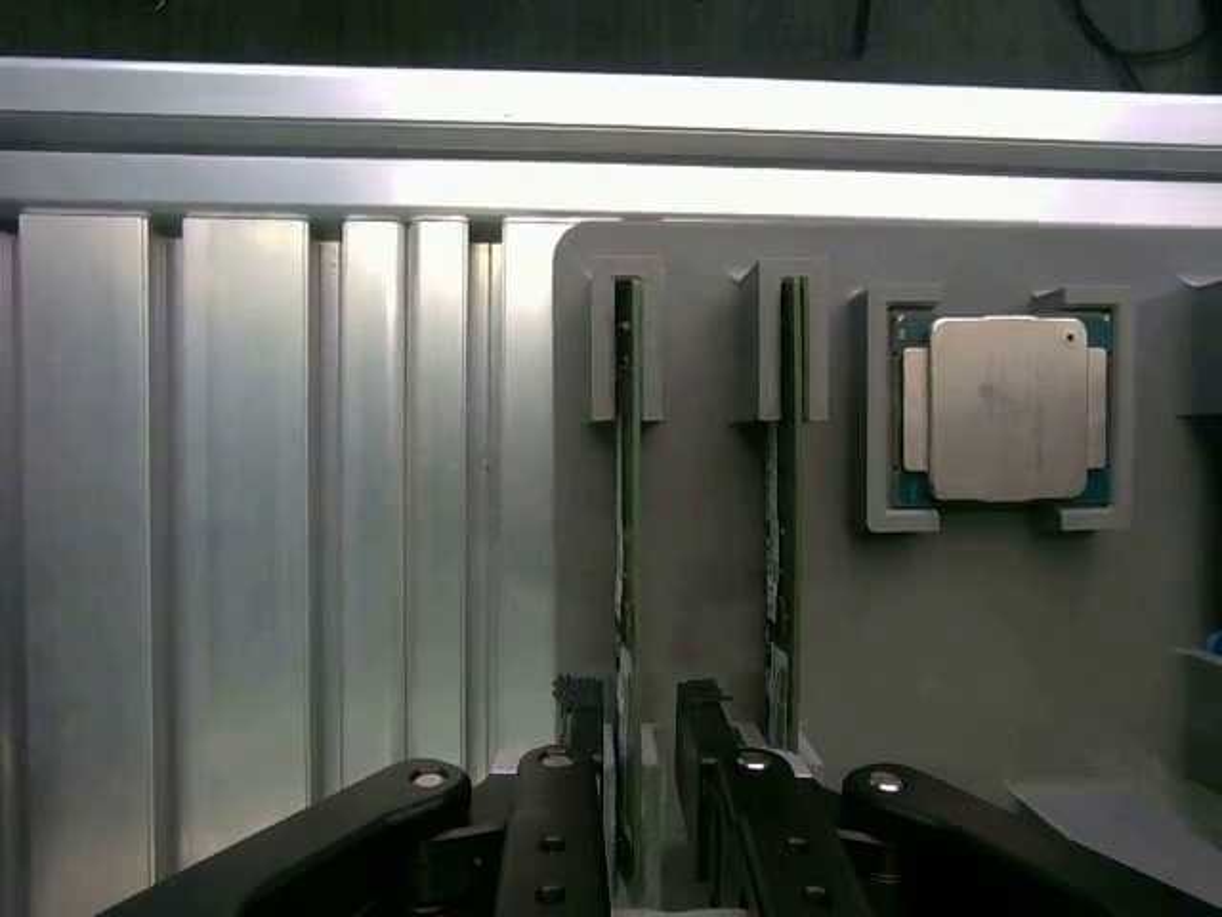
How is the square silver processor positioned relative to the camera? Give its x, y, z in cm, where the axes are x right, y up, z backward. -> (9.2, 2.2, -17.3)
